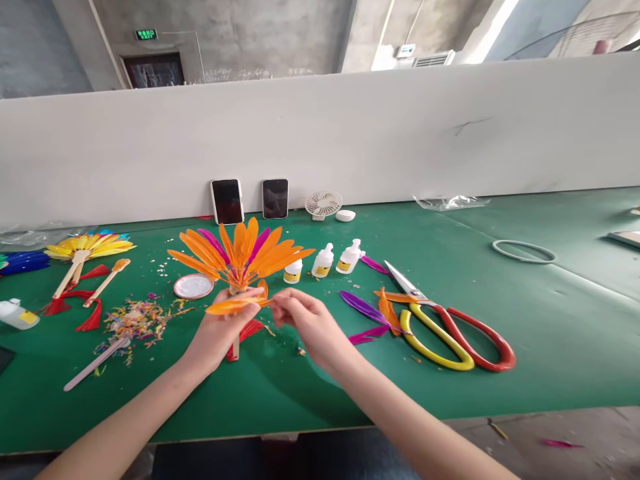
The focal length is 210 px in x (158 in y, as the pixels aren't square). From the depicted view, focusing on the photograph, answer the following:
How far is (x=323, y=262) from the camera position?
42.1 cm

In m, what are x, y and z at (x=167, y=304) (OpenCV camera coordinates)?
(-0.257, 0.153, 0.312)

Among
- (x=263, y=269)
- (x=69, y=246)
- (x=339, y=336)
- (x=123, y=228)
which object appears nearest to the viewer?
(x=339, y=336)

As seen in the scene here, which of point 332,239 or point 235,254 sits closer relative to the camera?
point 235,254

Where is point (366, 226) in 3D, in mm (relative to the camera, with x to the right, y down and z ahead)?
(118, -50, 691)

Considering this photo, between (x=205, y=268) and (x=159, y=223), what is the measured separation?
48.6 centimetres

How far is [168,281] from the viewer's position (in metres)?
0.359

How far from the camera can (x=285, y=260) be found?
28.9cm

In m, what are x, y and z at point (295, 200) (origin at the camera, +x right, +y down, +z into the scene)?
(-0.077, -0.172, 0.732)

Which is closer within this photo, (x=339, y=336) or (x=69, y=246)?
(x=339, y=336)

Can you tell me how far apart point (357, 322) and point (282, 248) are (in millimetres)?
203

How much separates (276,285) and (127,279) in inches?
12.39

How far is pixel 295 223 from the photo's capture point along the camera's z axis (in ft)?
2.161

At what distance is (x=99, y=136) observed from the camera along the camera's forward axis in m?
0.405

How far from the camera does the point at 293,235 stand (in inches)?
23.04

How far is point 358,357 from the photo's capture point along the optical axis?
23.3 centimetres

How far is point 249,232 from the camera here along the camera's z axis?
0.868 ft

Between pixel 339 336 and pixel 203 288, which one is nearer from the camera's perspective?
pixel 339 336

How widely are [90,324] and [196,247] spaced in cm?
27.6

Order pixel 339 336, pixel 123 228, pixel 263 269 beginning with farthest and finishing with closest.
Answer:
pixel 123 228 > pixel 263 269 > pixel 339 336

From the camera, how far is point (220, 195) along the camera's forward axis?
0.755 m

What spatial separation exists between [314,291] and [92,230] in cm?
66.8

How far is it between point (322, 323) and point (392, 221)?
1.851ft
